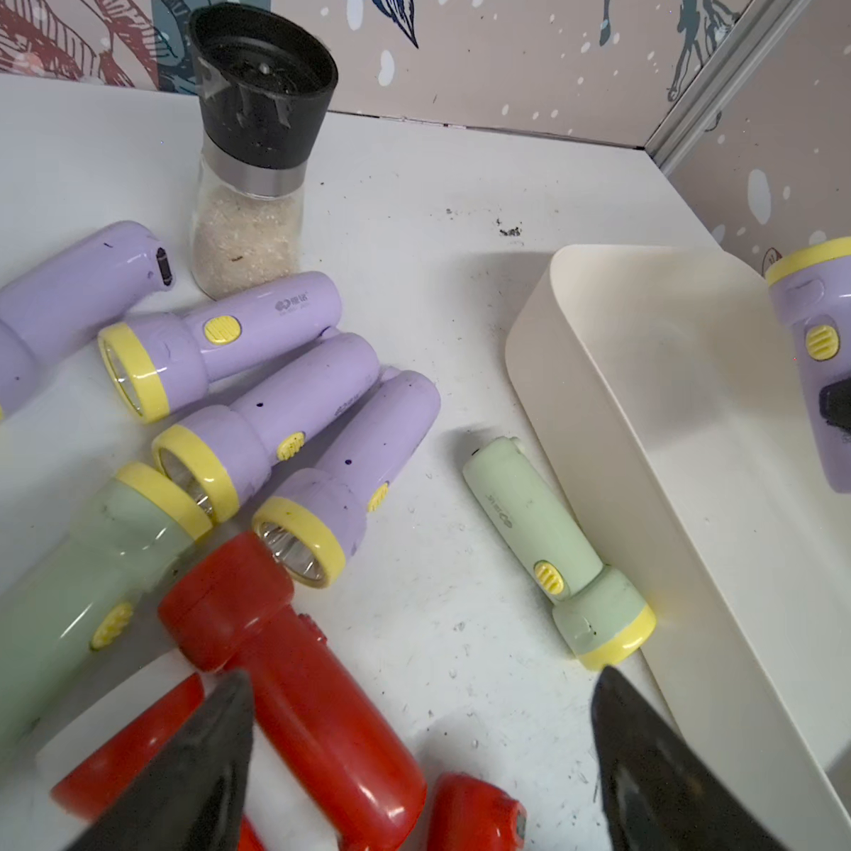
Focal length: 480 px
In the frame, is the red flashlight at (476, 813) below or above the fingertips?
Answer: In the frame, the red flashlight at (476, 813) is below the fingertips.
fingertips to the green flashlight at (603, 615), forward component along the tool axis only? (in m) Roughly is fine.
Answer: 0.11 m more.
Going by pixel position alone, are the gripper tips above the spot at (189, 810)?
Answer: Yes.
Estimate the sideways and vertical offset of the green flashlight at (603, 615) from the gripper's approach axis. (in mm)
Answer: Move the gripper 91 mm to the right and 100 mm down.
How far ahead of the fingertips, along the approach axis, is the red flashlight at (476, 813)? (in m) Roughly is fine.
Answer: 0.04 m or so.
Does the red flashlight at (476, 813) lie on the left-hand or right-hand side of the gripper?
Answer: Right, no doubt.
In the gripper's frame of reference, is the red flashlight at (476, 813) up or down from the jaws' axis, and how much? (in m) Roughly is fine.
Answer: The up/down offset of the red flashlight at (476, 813) from the tool axis, in the gripper's own frame, is 0.12 m down.
